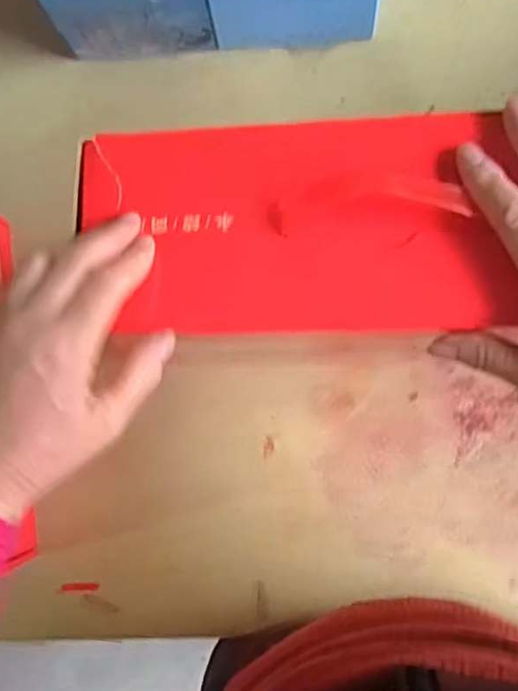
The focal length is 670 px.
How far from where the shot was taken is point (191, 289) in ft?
1.263

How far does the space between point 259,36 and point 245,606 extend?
1.725 ft

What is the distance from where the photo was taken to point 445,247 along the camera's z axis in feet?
1.177

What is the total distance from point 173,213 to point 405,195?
0.124 m

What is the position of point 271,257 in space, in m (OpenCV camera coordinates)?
(0.005, -0.048, 0.375)

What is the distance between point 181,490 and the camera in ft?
2.062

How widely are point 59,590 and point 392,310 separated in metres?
0.427

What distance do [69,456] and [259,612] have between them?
350 mm

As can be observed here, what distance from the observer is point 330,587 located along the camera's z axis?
0.602m

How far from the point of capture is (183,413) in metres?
0.633

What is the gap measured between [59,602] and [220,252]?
15.98 inches

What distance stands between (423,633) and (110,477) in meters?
0.336

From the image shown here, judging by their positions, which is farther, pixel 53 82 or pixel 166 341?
pixel 53 82

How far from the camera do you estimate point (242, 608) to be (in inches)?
23.99

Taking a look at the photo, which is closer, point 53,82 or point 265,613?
point 265,613

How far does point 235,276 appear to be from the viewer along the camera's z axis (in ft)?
1.248

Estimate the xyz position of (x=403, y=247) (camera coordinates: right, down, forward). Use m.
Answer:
(0.074, -0.050, 0.363)

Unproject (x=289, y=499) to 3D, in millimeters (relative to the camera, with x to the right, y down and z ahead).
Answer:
(26, 142, 619)

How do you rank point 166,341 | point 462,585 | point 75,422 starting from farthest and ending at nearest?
point 462,585 → point 166,341 → point 75,422

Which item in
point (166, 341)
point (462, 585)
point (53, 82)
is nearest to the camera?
point (166, 341)

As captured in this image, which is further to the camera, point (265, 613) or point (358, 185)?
point (265, 613)

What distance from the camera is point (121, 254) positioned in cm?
35.3

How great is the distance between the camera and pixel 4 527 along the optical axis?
31.1cm
